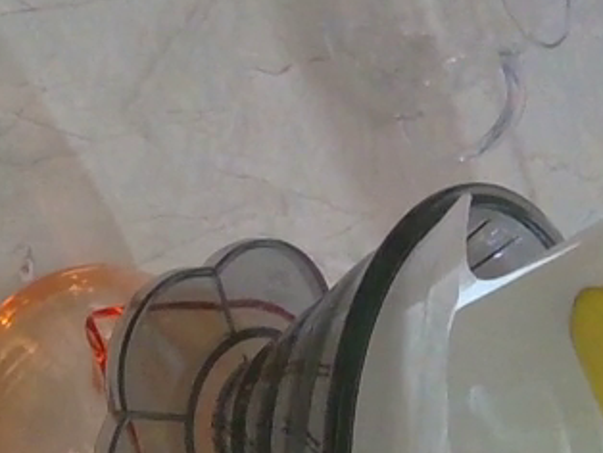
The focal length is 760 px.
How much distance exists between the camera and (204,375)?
0.610 feet

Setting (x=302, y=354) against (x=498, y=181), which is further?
(x=498, y=181)

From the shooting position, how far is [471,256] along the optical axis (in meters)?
0.165

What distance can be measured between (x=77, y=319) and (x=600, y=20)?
55.1 cm

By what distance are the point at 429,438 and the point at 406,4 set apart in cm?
35.7

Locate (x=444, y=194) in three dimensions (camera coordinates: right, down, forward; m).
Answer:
(0.026, -0.006, 0.140)

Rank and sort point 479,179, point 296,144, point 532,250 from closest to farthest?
point 532,250 → point 296,144 → point 479,179

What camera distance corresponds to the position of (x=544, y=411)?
155 millimetres

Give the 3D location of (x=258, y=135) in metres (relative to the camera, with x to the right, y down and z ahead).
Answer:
(-0.019, -0.041, 0.338)

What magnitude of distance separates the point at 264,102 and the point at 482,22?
0.219 m

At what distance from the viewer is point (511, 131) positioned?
508 millimetres

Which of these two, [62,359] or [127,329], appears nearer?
[127,329]

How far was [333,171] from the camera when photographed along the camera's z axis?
372 mm

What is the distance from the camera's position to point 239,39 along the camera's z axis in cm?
33.6

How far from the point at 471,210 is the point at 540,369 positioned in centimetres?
3.6

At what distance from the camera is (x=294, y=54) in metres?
0.362

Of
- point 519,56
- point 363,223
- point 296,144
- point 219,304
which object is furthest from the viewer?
point 519,56

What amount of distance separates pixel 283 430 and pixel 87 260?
153 mm

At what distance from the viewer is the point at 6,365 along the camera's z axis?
0.240m

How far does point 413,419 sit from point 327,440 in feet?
0.045

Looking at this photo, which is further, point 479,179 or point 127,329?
point 479,179

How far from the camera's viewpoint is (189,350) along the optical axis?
0.603ft

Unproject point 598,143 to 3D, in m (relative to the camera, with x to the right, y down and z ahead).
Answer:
(0.239, -0.067, 0.613)
